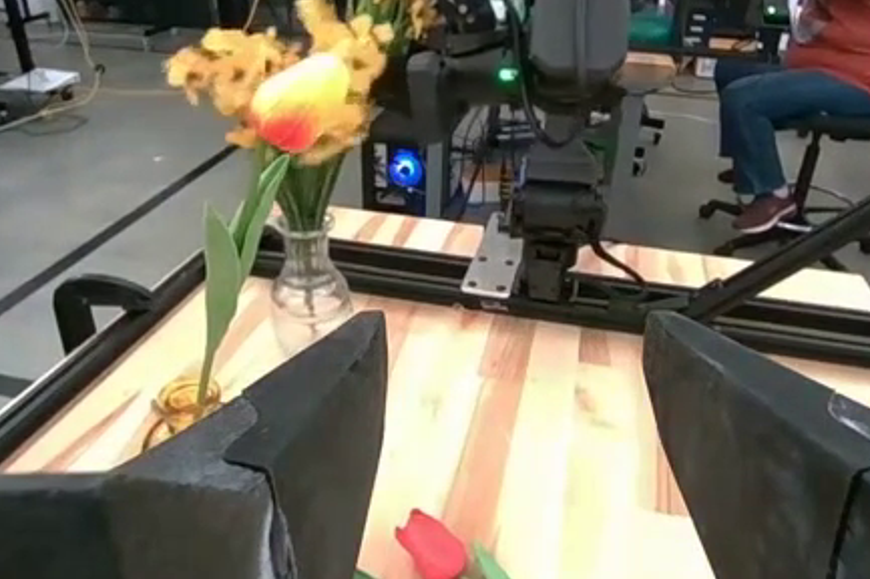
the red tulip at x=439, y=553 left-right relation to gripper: left
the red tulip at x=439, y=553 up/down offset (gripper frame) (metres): down 0.263
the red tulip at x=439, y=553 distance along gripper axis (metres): 0.206
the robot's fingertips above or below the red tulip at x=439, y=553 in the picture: above
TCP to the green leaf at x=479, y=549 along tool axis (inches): 8.8
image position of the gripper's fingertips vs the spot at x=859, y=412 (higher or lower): higher
